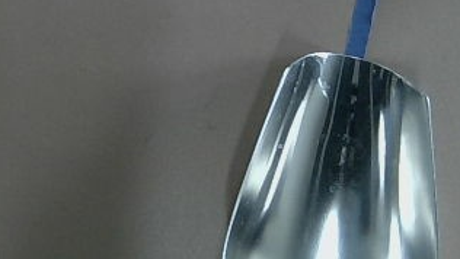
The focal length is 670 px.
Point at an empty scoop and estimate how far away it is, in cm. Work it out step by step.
Pixel: (332, 223)
Edges: (238, 194), (437, 250)
Apparent size = √((437 − 238)² + (250 − 194)²) = 207 px
Actual size ≈ 9.6 cm
Depth = focal length × actual size ÷ apparent size = 670 × 9.6 ÷ 207 = 31.1 cm
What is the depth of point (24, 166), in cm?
34.3
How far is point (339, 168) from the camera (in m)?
0.317
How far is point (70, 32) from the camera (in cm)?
33.9
